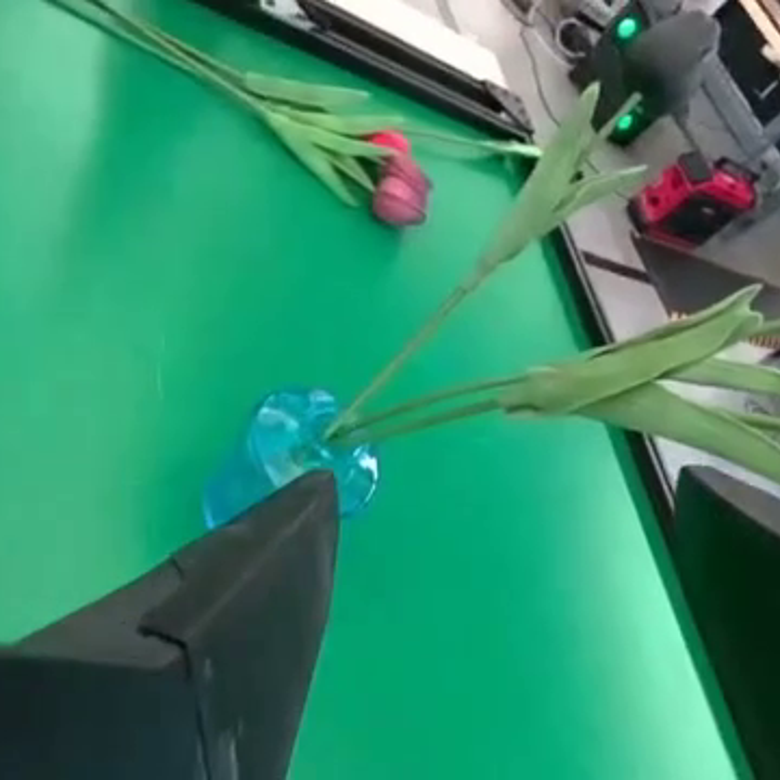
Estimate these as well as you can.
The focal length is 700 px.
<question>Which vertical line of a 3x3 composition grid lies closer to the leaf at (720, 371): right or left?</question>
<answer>right</answer>
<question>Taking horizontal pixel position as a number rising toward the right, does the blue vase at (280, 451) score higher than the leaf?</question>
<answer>no</answer>
